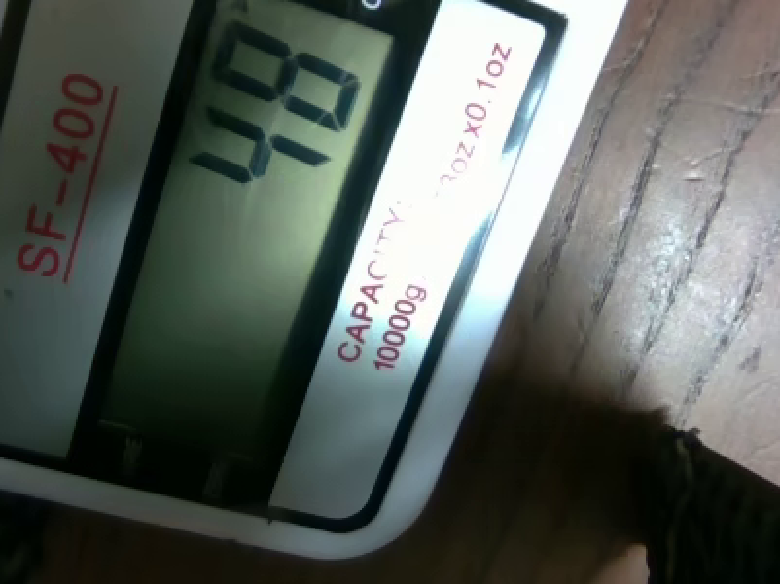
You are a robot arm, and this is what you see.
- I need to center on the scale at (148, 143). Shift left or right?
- Left
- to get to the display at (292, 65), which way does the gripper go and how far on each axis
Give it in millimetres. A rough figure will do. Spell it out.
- Five millimetres left, sixty millimetres up and one millimetre forward
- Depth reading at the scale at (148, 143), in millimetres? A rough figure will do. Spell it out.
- Seventy millimetres
